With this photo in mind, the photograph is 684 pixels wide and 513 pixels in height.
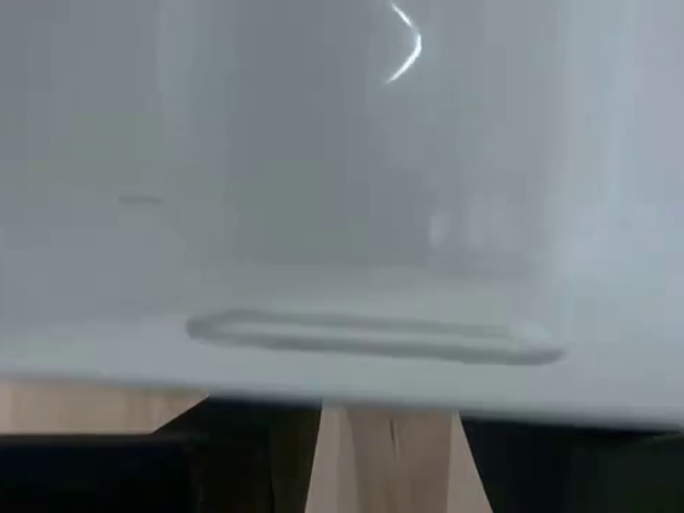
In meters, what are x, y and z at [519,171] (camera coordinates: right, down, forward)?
(0.066, -0.031, 0.170)

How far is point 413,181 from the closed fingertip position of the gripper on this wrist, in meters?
0.08

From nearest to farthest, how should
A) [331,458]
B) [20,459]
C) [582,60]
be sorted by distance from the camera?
1. [20,459]
2. [582,60]
3. [331,458]

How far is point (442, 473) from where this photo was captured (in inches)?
7.24

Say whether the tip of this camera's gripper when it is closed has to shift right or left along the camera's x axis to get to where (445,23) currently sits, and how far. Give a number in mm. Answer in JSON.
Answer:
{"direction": "right", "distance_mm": 26}

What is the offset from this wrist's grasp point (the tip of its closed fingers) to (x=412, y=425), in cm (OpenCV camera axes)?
(1.6, 4.8, 7.4)

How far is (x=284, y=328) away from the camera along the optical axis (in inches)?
6.98

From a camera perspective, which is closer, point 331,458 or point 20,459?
point 20,459

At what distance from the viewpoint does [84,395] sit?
0.623ft

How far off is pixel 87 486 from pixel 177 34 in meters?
0.18

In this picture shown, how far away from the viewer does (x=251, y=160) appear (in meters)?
0.18

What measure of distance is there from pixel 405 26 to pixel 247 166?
3.07 inches

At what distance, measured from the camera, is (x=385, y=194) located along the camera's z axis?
0.569 feet

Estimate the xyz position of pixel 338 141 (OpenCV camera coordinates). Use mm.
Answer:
(-1, -43, 173)

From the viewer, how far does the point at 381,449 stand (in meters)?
0.18

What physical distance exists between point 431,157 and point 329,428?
11.4 centimetres

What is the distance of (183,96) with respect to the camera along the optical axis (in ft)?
0.58

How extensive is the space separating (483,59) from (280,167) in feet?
0.28

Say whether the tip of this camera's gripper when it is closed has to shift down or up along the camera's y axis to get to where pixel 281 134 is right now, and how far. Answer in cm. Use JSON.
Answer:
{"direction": "up", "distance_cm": 6.6}

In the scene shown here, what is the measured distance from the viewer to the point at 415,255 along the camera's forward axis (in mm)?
174

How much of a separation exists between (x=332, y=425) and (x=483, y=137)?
0.414 ft

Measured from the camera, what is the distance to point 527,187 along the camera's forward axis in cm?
17.0

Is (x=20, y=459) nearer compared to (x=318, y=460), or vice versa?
(x=20, y=459)

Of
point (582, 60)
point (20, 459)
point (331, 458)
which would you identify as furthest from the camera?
point (331, 458)

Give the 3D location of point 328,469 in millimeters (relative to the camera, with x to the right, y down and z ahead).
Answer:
(-5, 87, 187)

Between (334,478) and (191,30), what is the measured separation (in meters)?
0.18
